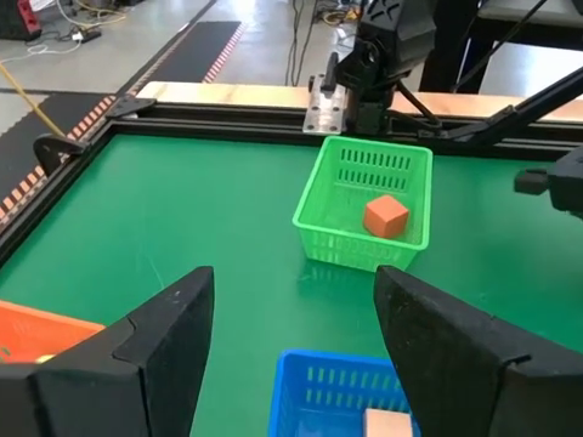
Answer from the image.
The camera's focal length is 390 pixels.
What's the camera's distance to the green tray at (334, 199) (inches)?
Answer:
17.6 inches
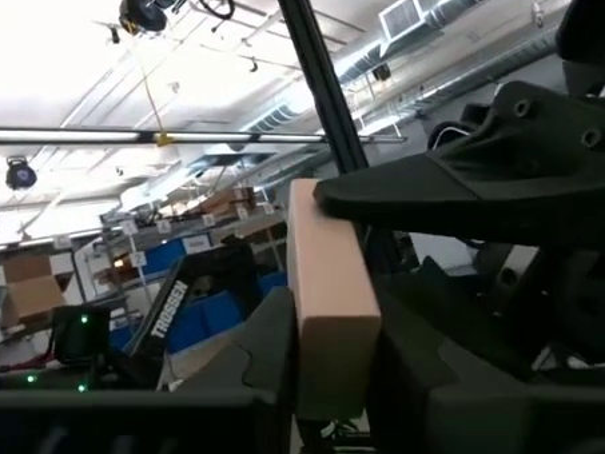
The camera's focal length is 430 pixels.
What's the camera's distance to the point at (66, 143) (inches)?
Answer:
157.4 inches
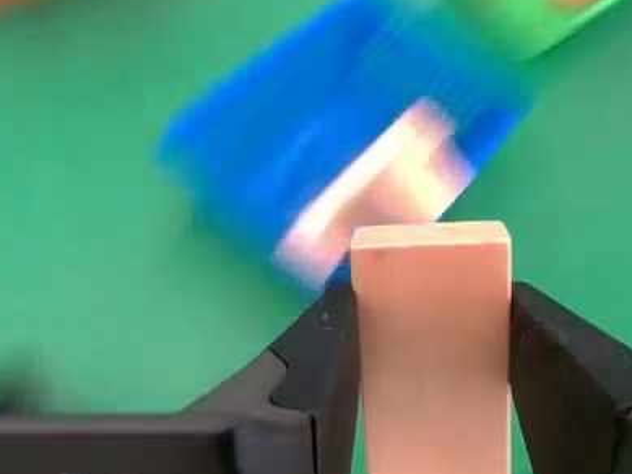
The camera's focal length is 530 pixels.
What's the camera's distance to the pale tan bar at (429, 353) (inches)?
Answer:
3.9 inches
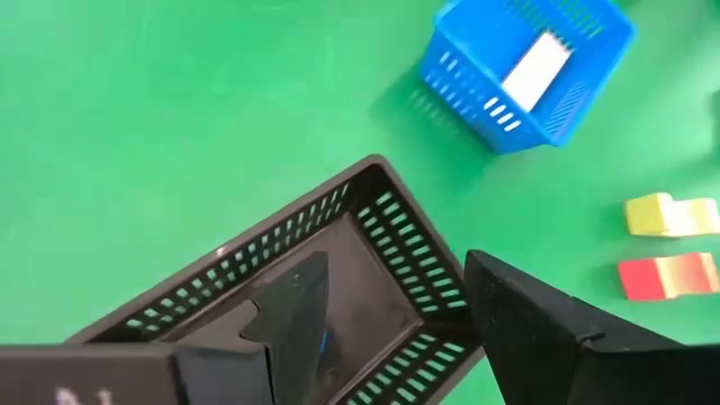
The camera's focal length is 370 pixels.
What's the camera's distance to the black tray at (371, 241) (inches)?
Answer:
9.0 inches
